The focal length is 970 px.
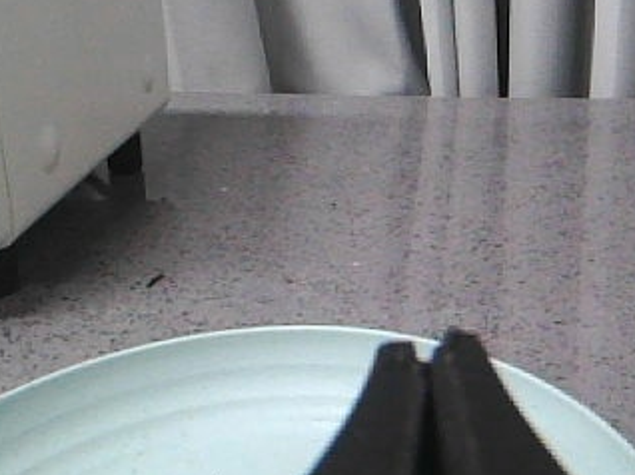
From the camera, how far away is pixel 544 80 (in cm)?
66.4

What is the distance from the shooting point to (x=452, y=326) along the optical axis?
0.37 meters

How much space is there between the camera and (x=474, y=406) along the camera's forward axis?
0.10 meters

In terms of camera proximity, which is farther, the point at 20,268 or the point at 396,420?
the point at 20,268

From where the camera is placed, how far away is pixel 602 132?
0.57 m

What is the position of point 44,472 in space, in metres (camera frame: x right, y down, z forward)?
(-0.074, 0.063, 0.290)

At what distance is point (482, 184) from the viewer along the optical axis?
50.2cm

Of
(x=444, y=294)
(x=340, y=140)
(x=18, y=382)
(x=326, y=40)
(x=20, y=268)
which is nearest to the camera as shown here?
(x=18, y=382)

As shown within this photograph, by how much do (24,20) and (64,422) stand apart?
0.526 ft

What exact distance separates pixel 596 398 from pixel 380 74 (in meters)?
0.42

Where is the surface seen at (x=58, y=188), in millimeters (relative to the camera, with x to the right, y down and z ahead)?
(-104, -21, 417)

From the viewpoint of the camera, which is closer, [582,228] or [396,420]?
[396,420]

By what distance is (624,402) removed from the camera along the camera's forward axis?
31.4 cm

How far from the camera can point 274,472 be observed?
289 millimetres

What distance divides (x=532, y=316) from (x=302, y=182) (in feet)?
0.60

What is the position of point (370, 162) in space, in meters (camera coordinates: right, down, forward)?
(0.029, -0.041, 0.542)

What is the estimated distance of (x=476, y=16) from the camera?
2.120 ft

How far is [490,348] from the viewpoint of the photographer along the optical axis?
13.76 inches

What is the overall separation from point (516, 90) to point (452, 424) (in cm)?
61.0

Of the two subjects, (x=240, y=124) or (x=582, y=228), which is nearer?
(x=582, y=228)

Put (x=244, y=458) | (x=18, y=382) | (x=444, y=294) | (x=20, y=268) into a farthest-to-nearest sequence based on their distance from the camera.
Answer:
(x=20, y=268) > (x=444, y=294) > (x=18, y=382) > (x=244, y=458)

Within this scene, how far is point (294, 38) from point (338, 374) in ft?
1.42

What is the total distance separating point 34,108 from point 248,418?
160mm
